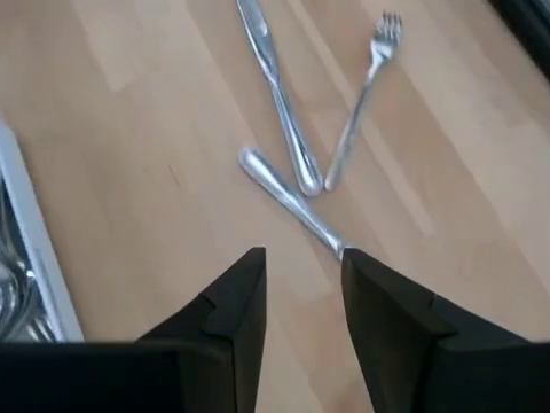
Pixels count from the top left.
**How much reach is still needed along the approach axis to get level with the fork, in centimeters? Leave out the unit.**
23.4

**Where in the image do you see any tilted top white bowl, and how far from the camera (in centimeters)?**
No tilted top white bowl visible

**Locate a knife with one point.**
(277, 92)

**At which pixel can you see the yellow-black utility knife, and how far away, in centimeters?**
Yellow-black utility knife not visible

